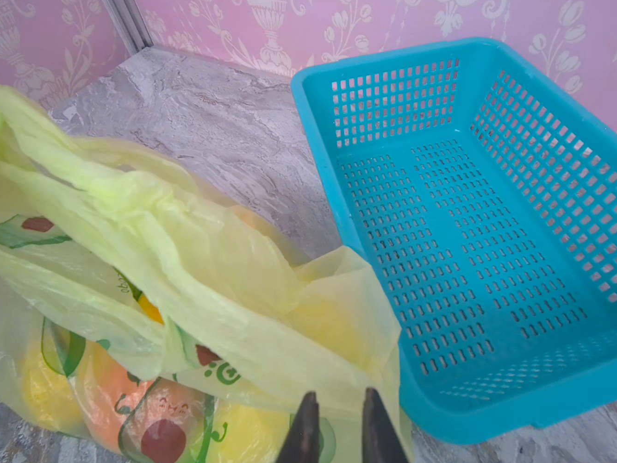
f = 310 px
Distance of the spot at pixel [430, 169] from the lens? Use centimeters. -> 38.7
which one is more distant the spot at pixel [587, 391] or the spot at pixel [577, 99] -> spot at pixel [577, 99]
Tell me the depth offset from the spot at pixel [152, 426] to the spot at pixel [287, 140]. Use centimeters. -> 24.9
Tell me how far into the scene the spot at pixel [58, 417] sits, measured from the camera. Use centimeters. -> 23.1
